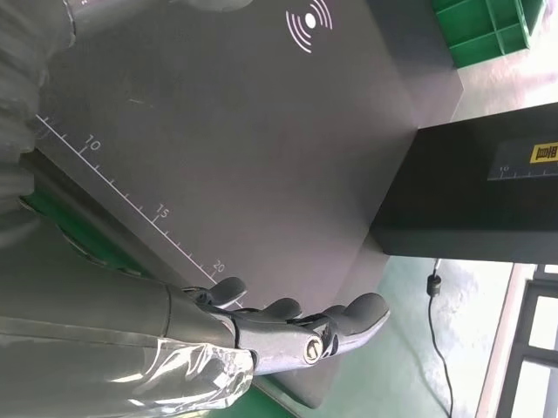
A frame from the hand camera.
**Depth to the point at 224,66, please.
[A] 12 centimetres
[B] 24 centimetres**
[B] 24 centimetres

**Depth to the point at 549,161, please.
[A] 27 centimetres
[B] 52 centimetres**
[A] 27 centimetres

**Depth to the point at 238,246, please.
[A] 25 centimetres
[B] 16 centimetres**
[A] 25 centimetres

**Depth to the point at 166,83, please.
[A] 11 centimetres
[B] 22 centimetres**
[B] 22 centimetres

